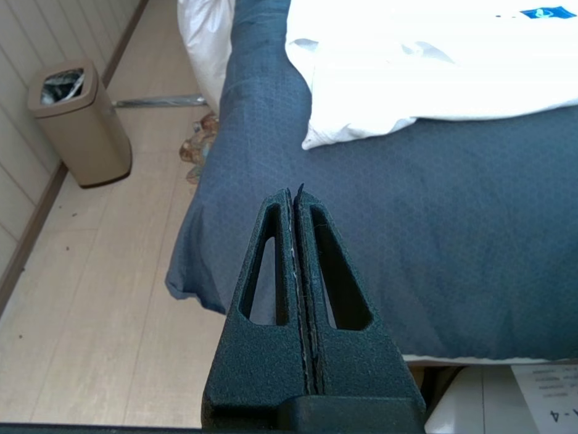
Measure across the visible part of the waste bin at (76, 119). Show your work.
True size: about 40.9 cm
Opposite edges: (52, 67), (106, 184)
Apparent size = sqrt((106 - 52)^2 + (184 - 67)^2) = 129 px
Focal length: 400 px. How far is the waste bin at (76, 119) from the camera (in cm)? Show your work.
Distance = focal length * true size / apparent size = 400 * 40.9 / 129 = 126.8 cm
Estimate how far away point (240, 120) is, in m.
0.416
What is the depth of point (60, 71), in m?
1.270
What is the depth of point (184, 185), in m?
1.381
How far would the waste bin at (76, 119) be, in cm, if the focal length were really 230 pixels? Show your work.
Distance = focal length * true size / apparent size = 230 * 40.9 / 129 = 72.9 cm
